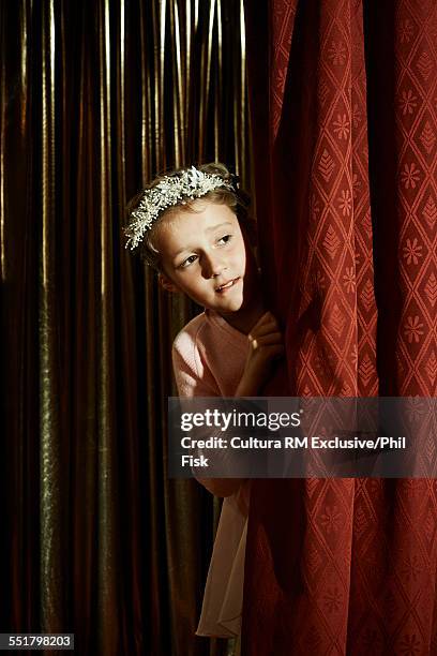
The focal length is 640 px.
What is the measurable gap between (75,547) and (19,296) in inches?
28.8

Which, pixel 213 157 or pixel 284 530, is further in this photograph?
pixel 213 157

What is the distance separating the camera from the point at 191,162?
1825 mm

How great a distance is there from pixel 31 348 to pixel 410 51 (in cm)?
140

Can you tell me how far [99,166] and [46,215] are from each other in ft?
0.67

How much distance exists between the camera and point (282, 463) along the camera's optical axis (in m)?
0.75

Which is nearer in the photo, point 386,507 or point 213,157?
point 386,507

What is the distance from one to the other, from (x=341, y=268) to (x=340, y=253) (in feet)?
0.05

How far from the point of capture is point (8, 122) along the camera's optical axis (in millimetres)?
1829

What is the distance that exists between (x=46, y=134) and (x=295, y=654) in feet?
5.09

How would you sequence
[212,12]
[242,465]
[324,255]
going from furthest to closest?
1. [212,12]
2. [242,465]
3. [324,255]

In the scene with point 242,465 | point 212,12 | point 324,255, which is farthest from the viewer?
point 212,12

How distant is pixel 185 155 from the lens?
1.82 meters

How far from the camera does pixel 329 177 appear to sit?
0.68 metres

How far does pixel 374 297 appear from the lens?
0.74 meters

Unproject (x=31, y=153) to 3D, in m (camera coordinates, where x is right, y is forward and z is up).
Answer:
(-0.53, 1.82, 0.50)

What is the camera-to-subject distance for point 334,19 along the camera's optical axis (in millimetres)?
692

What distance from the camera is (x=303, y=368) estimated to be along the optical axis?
2.29 feet

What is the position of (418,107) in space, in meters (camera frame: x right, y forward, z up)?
(0.21, 0.69, 0.24)

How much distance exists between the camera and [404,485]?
0.68 metres

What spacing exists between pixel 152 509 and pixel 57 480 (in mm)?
283

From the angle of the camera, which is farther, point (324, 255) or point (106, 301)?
point (106, 301)

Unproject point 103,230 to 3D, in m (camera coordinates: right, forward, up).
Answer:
(-0.33, 1.81, 0.28)
